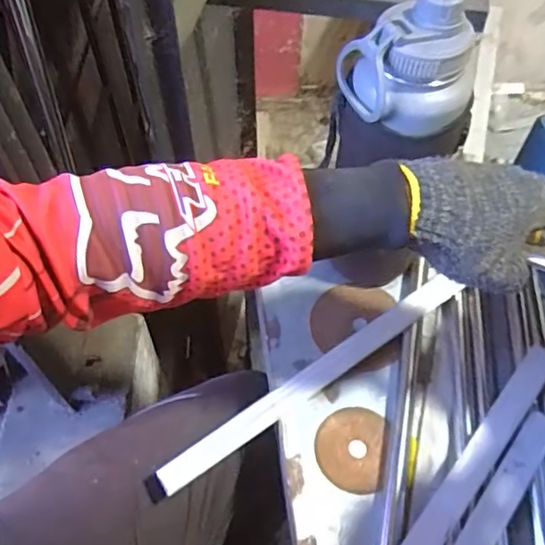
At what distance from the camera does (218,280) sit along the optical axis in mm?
362

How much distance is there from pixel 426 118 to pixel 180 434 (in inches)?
14.83

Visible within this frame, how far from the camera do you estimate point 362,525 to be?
0.490m

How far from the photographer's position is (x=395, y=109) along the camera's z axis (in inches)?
16.64

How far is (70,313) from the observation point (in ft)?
1.150

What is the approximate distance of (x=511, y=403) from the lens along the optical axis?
0.515 m

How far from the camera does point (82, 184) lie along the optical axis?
0.340m

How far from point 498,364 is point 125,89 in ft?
2.015

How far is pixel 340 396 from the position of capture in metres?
0.552

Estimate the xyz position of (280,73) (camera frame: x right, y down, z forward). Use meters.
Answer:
(0.020, -0.489, 1.417)

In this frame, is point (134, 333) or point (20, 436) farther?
point (134, 333)

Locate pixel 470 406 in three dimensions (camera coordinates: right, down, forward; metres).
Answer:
(0.175, 0.117, 0.529)

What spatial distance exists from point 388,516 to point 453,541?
0.052 metres

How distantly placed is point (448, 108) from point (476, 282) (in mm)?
134

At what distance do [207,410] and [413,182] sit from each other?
0.360 m

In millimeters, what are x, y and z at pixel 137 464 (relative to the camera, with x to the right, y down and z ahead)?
(-128, 180, 559)

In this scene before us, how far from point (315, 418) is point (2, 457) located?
386 millimetres

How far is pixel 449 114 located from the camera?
427 mm

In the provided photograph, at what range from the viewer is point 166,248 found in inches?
13.28
